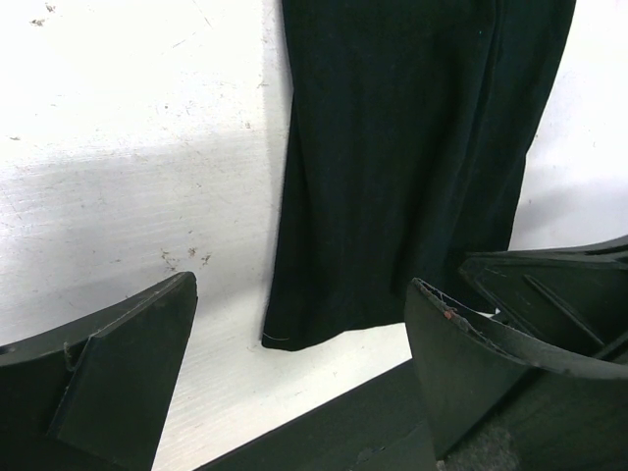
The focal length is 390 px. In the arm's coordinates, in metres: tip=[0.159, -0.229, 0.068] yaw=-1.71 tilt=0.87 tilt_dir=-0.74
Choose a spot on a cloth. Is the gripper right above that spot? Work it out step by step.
Cloth: at (422, 95)
Going straight down, the gripper lands at: (243, 256)
Offset right in the image ≈ 0.109 m
Offset up in the image ≈ 0.085 m
Image right, in the arm's axes = (cos(yaw), sin(yaw)) = (cos(-1.71), sin(-1.71)) = (-0.139, -0.990)
Image up, in the arm's axes = (-sin(yaw), cos(yaw)) = (0.990, -0.139)
Move = offset right × image right + offset up × image up = 0.109 × (-0.139, -0.990) + 0.085 × (0.990, -0.139) = (0.069, -0.120) m
Target = tip + move = (0.159, -0.229) + (0.069, -0.120) = (0.228, -0.349) m
Distance to move = √(0.069² + (-0.120)²) = 0.138 m
Lined up (within 0.02 m)? 0.138 ≥ 0.02, so no
